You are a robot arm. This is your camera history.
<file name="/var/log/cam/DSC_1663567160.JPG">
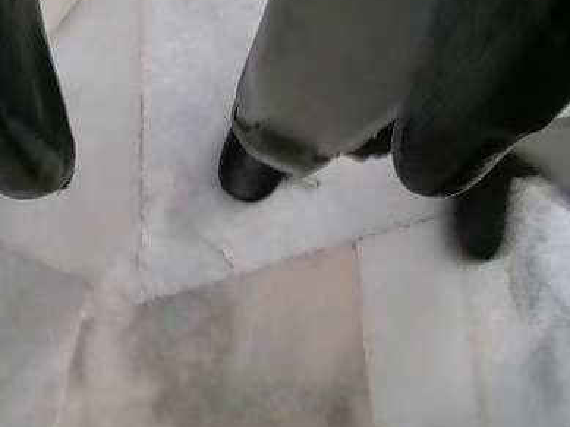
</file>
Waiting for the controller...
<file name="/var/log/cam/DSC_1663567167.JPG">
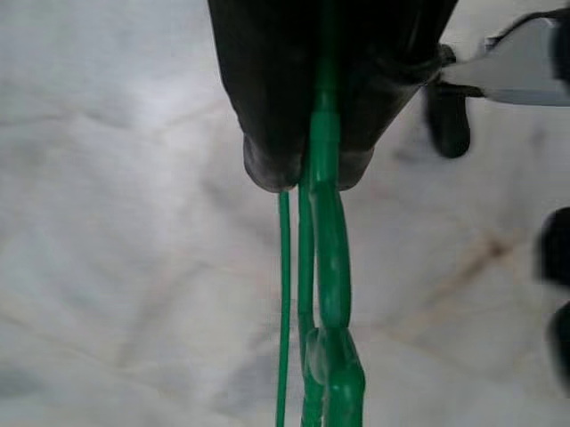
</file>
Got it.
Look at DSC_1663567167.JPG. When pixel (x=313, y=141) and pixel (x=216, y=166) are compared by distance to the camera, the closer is pixel (x=313, y=141).
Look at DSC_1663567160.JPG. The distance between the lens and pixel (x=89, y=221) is 572 mm.
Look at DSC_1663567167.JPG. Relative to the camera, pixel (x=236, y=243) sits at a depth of 598 mm.
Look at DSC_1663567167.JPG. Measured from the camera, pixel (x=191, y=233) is 595 mm away.
